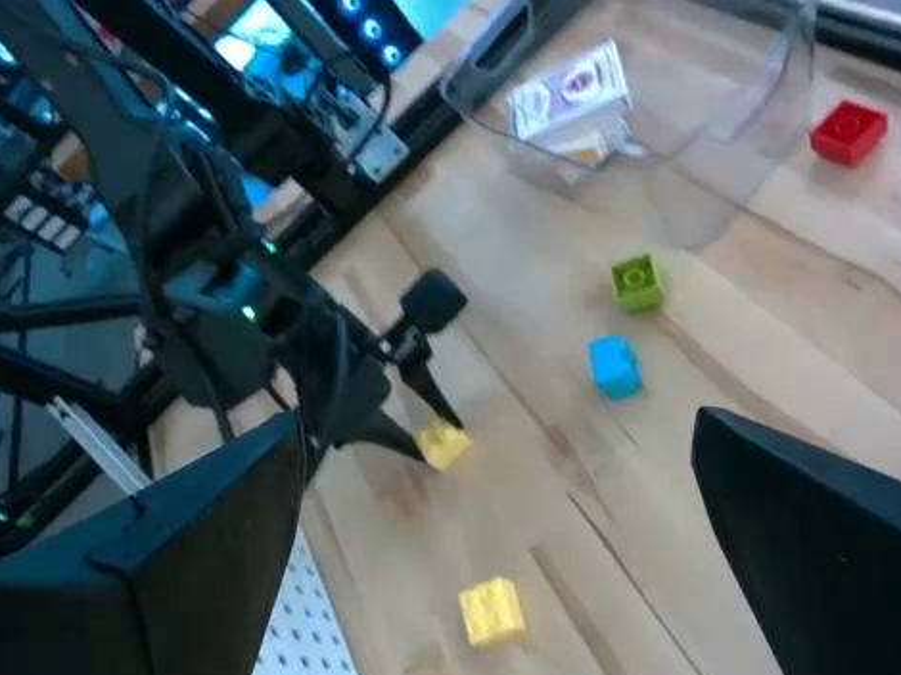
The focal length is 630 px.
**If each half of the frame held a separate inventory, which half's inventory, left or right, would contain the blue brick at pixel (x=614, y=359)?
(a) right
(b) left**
a

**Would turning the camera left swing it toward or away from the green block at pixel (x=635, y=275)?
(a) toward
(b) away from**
b

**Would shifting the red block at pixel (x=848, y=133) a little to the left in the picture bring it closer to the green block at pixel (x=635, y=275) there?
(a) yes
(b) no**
a

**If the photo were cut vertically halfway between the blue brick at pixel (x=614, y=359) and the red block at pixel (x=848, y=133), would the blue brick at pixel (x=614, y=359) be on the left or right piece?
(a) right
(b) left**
b

